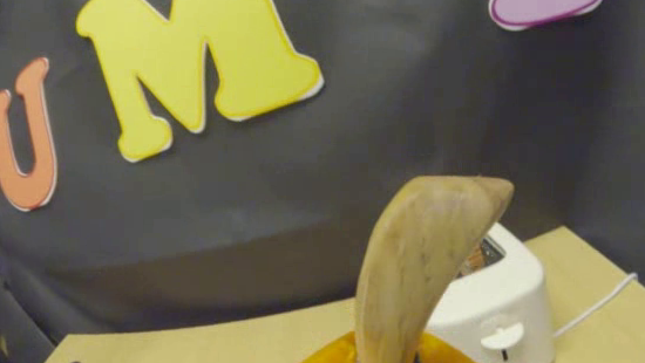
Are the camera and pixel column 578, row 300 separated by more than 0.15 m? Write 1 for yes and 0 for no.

1

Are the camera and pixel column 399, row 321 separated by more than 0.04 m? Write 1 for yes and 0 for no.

1

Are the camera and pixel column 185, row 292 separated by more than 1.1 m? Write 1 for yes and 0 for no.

0

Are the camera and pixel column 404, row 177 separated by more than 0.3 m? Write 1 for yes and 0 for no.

1

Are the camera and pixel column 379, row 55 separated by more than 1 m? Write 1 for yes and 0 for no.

0

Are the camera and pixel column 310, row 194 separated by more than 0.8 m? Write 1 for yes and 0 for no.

0

